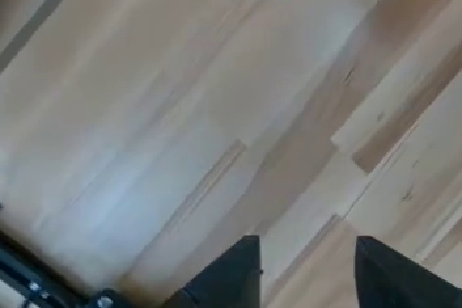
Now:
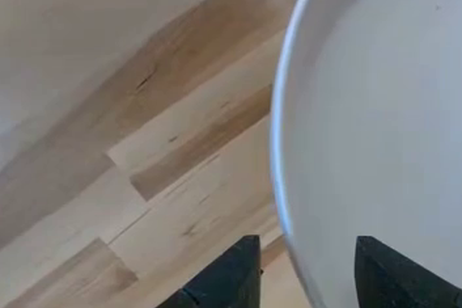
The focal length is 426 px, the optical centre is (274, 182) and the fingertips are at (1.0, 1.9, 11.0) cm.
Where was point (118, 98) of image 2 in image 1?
[333, 92]
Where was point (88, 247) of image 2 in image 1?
[329, 222]
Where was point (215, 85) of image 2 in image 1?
[405, 62]
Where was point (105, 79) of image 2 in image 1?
[320, 80]
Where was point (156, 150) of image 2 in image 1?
[368, 128]
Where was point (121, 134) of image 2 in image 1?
[339, 121]
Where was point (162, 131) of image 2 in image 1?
[371, 112]
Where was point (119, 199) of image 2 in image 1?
[346, 177]
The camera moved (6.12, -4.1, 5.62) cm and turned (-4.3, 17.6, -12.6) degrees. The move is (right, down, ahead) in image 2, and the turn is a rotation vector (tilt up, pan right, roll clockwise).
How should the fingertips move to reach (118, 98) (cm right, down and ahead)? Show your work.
In image 1: (333, 92)
Lens distortion: small
Without the rotation = (333, 92) rotated by (4.3, -17.6, 12.6) degrees = (224, 59)
Disparity in x = 224 - 118 = 106 px
Pixels from centre = 224 - 274 = -50 px
Depth = (focal length * move right - pixels from centre * move ahead) / disparity = (426 * 6.12 - (-50) * 5.62) / 106 = (2607.12 - (-281)) / 106 = 2888.12 / 106 = 27.2 cm
Right of the camera = (x - centre x) * depth / focal length = (118 - 274) * 27.2 / 426 = -10.0 cm
Down from the camera = (y - centre y) * depth / focal length = (98 - 182) * 27.2 / 426 = -5.4 cm
Offset = (right, down, depth) - fingertips = (-10.0, -5.4, 27.2) - (1.0, 1.9, 11.0) = (-11.0, -7.3, 16.2) cm
Between the fingers? no
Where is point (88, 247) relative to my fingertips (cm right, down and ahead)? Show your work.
In image 1: (329, 222)
Lens distortion: small
Without the rotation = (329, 222) rotated by (4.3, -17.6, 12.6) degrees = (191, 187)
Disparity in x = 191 - 88 = 103 px
Pixels from centre = 191 - 274 = -83 px
Depth = (focal length * move right - pixels from centre * move ahead) / disparity = (426 * 6.12 - (-83) * 5.62) / 103 = (2607.12 - (-466.46)) / 103 = 3073.58 / 103 = 29.8 cm
Right of the camera = (x - centre x) * depth / focal length = (88 - 274) * 29.8 / 426 = -13.0 cm
Down from the camera = (y - centre y) * depth / focal length = (247 - 182) * 29.8 / 426 = 4.5 cm
Offset = (right, down, depth) - fingertips = (-13.0, 4.5, 29.8) - (1.0, 1.9, 11.0) = (-14.0, 2.6, 18.8) cm
Between the fingers? no
